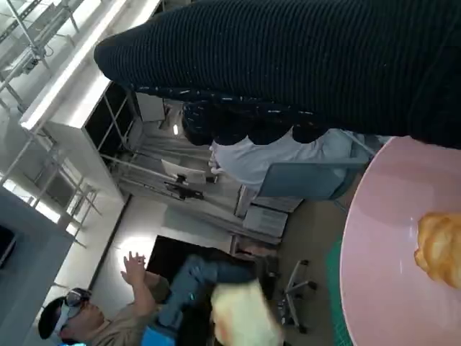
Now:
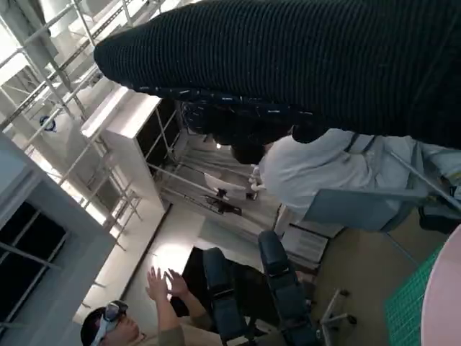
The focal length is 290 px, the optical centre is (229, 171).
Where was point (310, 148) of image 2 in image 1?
hidden
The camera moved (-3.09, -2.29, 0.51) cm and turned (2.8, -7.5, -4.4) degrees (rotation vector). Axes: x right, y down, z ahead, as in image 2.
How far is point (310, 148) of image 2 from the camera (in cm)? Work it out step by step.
In image 1: hidden, so can't triangulate
Depth by eye ≈ 99.6 cm
